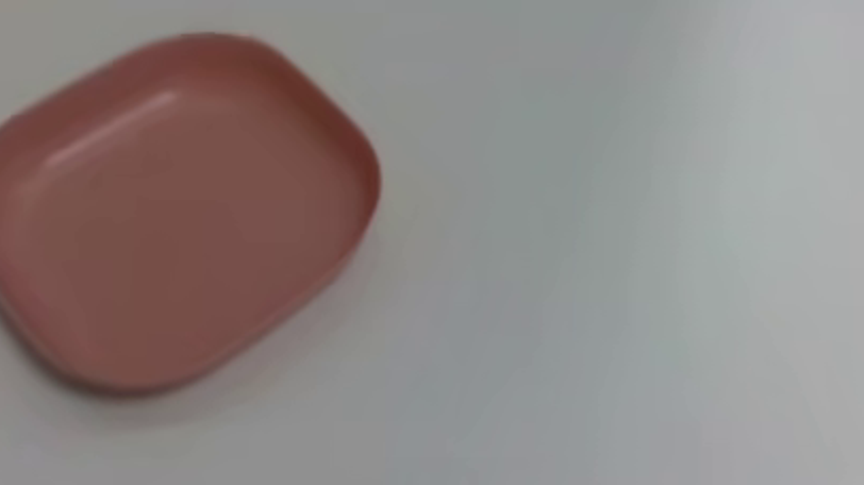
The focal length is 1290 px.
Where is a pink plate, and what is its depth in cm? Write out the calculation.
Location: (160, 209)
Edges: (4, 317), (327, 96)
Span in the image = sqrt((327 - 4)^2 + (317 - 96)^2) = 391 px
Actual span ≈ 13.8 cm
Depth = focal length * actual span / span in the image = 1290 * 13.8 / 391 = 45.5 cm
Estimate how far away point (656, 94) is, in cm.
51.8
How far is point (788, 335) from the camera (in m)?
0.446
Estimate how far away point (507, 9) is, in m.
0.548
